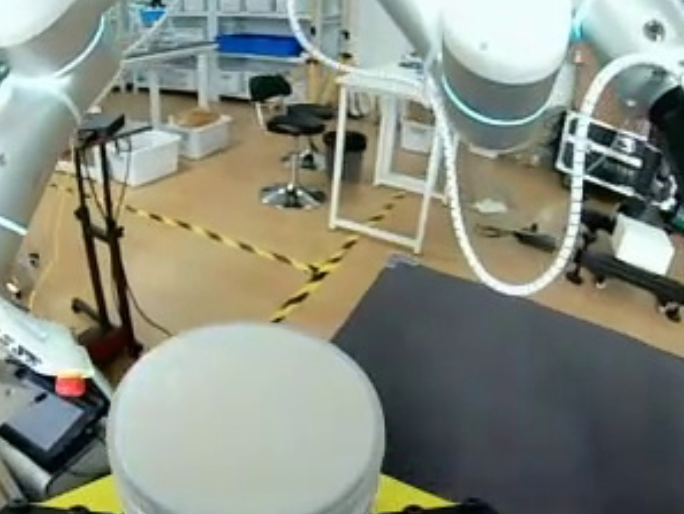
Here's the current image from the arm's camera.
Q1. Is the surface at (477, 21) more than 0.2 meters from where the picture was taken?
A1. yep

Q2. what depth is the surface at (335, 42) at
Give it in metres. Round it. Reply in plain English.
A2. It's about 3.9 meters away.

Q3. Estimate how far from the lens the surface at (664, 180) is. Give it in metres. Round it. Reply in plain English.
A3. It's roughly 2.0 meters from the lens.

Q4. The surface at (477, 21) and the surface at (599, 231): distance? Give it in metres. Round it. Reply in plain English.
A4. About 2.5 meters, straight-line.

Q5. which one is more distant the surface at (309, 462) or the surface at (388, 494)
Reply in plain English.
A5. The surface at (388, 494) is the more distant one.

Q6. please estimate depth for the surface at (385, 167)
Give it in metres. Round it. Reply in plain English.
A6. I'd estimate 2.9 meters.

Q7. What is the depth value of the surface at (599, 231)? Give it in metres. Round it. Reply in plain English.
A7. I'd estimate 2.4 meters.

